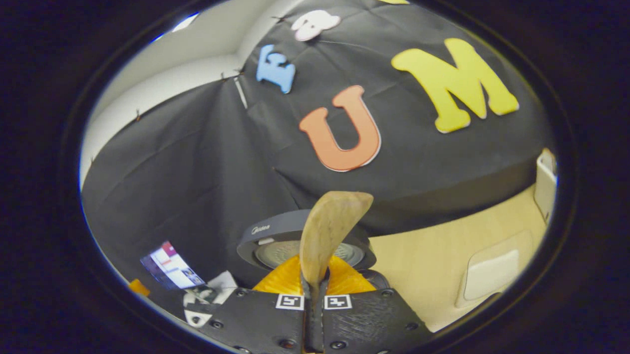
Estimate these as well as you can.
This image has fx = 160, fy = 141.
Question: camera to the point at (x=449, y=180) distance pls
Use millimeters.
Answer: 402 mm.

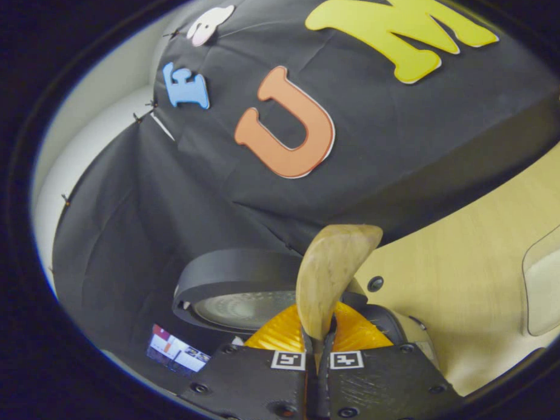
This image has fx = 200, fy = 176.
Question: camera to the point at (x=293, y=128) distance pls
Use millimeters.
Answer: 515 mm.

